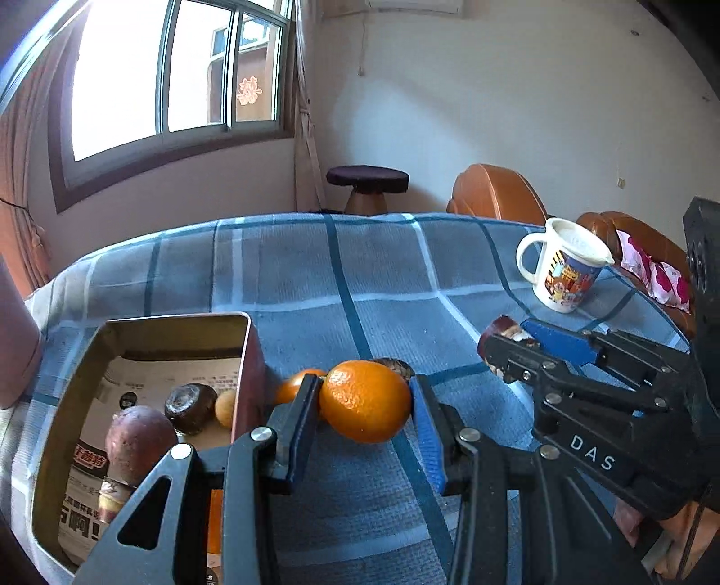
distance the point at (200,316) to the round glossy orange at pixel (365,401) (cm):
14
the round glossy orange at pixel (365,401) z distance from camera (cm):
10
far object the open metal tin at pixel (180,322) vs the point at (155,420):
open metal tin at pixel (180,322)
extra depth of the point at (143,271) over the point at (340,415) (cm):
13
